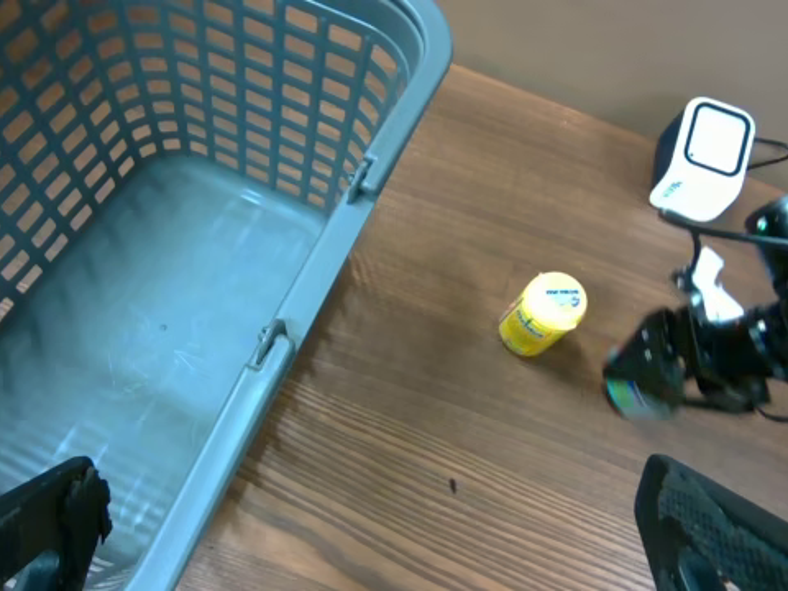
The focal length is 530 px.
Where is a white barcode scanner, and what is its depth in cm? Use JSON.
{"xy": [705, 145], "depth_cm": 63.3}
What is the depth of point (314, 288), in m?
0.252
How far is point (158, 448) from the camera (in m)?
0.439
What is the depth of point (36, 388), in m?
0.443
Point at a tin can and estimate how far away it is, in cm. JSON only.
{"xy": [544, 312], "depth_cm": 48.1}
